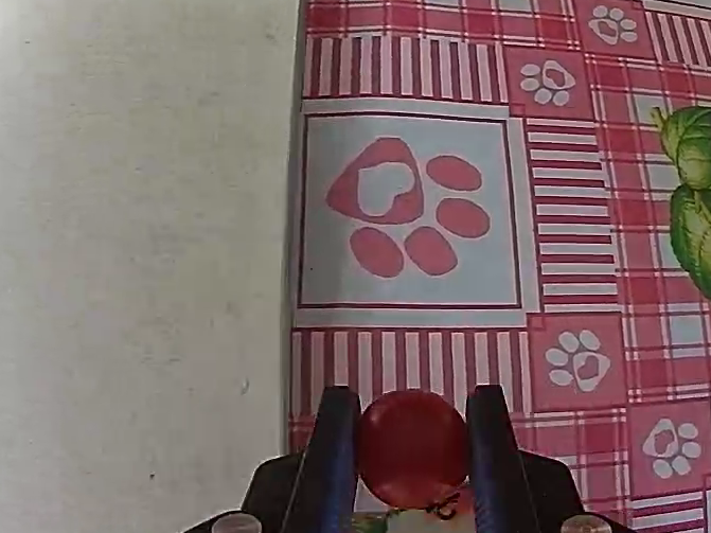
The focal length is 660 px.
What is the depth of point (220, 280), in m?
0.176
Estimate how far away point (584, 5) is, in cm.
22.7
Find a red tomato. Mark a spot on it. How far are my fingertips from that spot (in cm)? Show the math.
Where the fingertips would meet: pixel (412, 408), depth ~ 13.1 cm
Red tomato: pixel (409, 448), depth ~ 11.0 cm
Ahead = object depth - fingertip depth = 11.0 - 13.1 = -2.1 cm
Right of the fingertips ~ -0.1 cm
Down from the fingertips ~ 0.2 cm
Straight-line distance = sqrt(ahead**2 + right**2 + down**2) = sqrt((-2.1)**2 + (-0.1)**2 + 0.2**2) = 2.1 cm
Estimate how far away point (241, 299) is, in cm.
17.5
